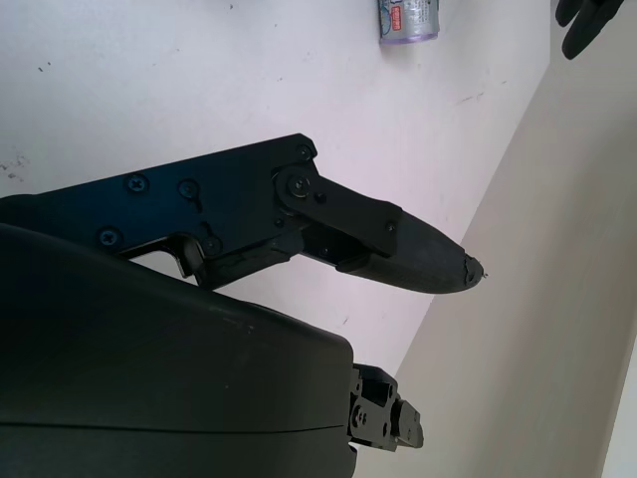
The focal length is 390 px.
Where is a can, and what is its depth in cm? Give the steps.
Location: (408, 20)
Edge pixels: (380, 22), (438, 22)
Apparent span = 438 - 380 = 58 px
True span ≈ 4.9 cm
Distance = focal length × true span / apparent span = 390 × 4.9 / 58 = 32.9 cm
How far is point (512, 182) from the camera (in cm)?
66.4
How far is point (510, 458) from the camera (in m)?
0.539
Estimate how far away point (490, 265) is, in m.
0.626
